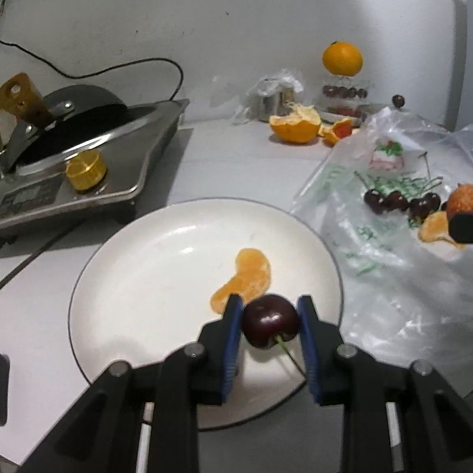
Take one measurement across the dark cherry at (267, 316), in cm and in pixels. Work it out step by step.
True size ≈ 2.3 cm
Edges: (259, 296), (278, 342)
Size in the image = sqrt((278 - 259)^2 + (342 - 296)^2) = 50 px
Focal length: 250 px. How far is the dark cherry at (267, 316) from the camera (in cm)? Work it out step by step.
Distance = focal length * true size / size in the image = 250 * 2.3 / 50 = 11.5 cm
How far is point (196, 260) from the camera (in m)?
0.197
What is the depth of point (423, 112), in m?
0.718
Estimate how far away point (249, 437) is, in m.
0.105
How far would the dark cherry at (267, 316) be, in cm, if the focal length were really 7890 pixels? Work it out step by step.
Distance = focal length * true size / size in the image = 7890 * 2.3 / 50 = 362.9 cm
